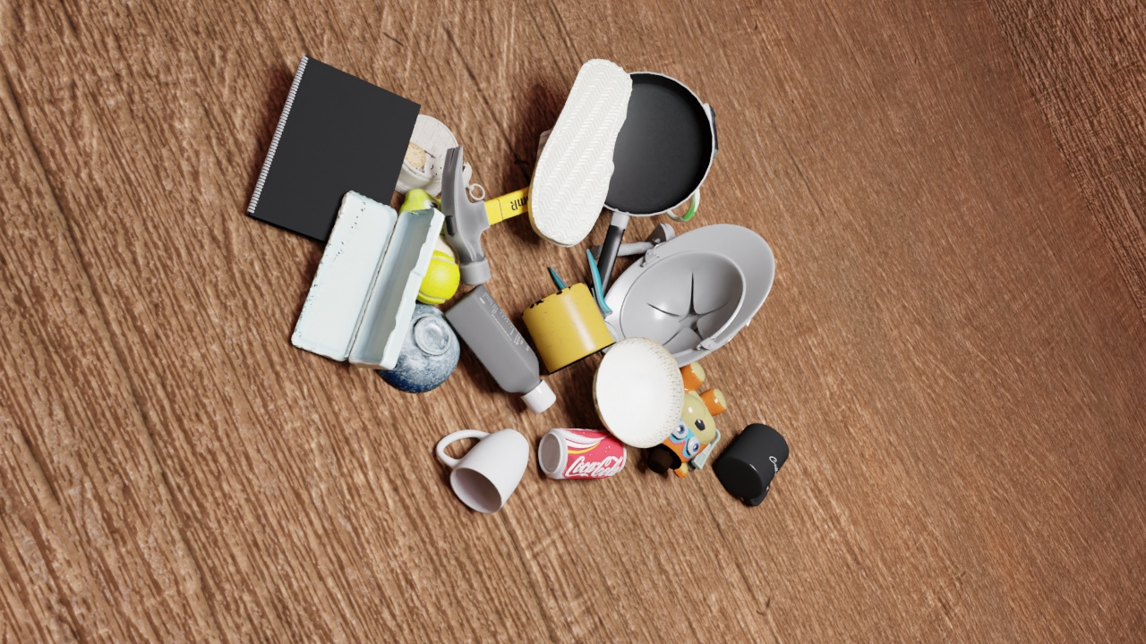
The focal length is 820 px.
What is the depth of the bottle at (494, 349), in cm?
103.1
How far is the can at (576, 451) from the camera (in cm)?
106.7
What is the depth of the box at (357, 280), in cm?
94.0
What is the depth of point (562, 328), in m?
1.055
